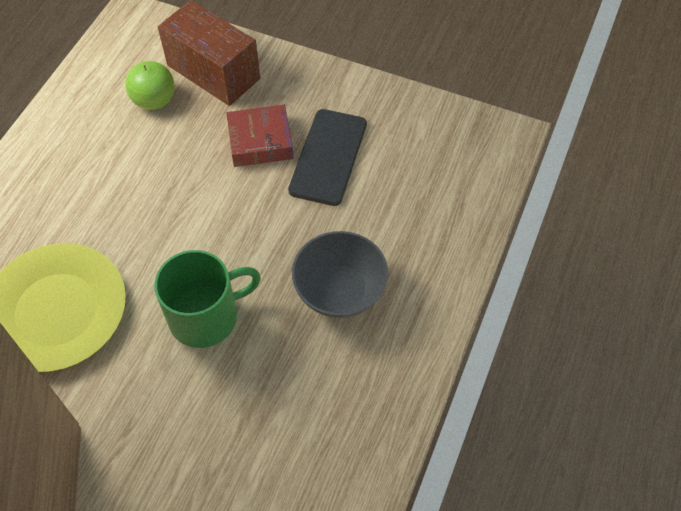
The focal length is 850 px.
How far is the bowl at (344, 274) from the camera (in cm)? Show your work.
True size ≈ 11.6 cm
Opposite edges: (291, 274), (387, 274)
Size in pixels = 387 − 291 = 96 px
Distance from the camera = focal length × true size / size in pixels = 850 × 11.6 / 96 = 102.7 cm
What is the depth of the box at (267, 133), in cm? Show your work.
True size ≈ 8.0 cm
Opposite edges: (230, 139), (289, 131)
Size in pixels = √((289 − 230)² + (139 − 131)²) = 60 px
Distance from the camera = focal length × true size / size in pixels = 850 × 8.0 / 60 = 113.3 cm
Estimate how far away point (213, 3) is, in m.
2.510
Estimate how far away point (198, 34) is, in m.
1.177
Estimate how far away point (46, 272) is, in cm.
107.0
